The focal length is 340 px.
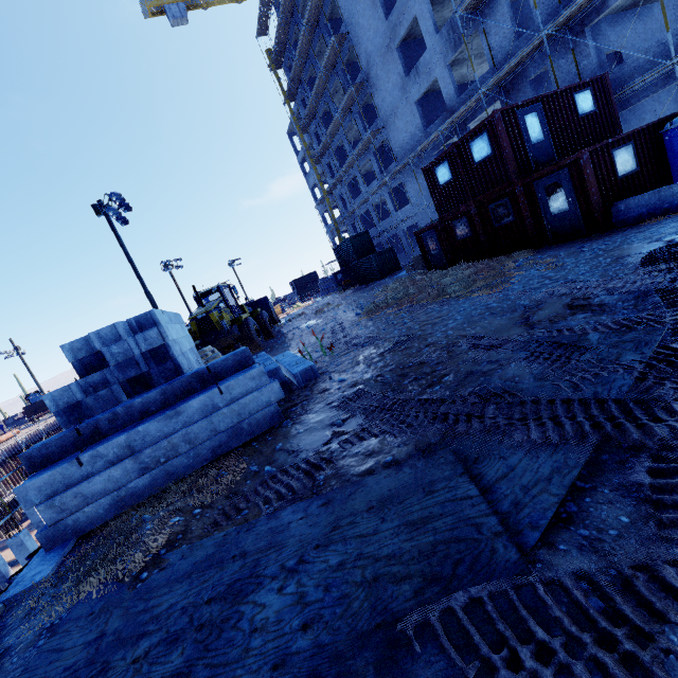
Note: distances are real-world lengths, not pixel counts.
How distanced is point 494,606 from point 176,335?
8100 mm

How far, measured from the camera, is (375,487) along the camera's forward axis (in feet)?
11.3

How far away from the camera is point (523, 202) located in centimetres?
1260

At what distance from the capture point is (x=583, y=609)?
5.87 feet

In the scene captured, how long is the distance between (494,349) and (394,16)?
97.0 feet

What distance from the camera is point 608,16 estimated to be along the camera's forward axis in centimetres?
1614

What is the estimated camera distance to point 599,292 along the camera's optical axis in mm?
6156

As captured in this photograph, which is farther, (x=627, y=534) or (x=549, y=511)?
(x=549, y=511)

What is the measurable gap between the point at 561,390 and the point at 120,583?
5275 mm

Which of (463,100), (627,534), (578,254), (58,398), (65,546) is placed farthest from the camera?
(463,100)

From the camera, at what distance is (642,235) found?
8.50m

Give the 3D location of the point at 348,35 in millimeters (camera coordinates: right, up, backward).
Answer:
(778, 26216, -29281)

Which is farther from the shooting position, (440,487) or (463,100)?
(463,100)

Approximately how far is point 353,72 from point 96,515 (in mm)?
40152

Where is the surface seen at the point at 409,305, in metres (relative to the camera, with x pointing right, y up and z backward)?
(2.64, 1.25, -12.69)

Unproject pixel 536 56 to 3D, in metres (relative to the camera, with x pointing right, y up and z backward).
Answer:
(10.12, 14.46, -17.36)

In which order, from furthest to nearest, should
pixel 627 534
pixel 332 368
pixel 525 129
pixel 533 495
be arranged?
pixel 525 129 > pixel 332 368 > pixel 533 495 > pixel 627 534

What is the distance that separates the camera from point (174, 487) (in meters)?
5.42

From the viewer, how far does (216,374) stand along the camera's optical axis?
264 inches

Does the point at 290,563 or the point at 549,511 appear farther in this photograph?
the point at 290,563

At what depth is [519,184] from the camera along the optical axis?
12.4 metres

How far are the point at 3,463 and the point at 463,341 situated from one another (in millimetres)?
44347

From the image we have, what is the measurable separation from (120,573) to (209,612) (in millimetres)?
1528
